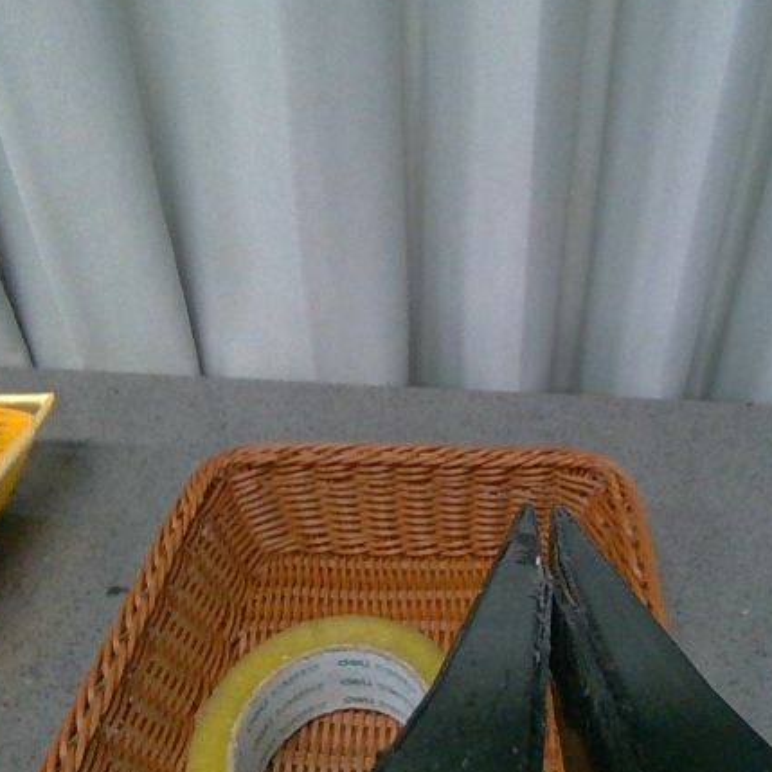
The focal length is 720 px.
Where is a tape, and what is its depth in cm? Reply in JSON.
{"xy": [333, 663], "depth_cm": 31.1}
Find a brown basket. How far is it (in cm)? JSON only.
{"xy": [278, 537], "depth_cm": 41.5}
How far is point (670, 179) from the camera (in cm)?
50.0
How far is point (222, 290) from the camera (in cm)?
56.0
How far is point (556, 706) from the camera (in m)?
0.085
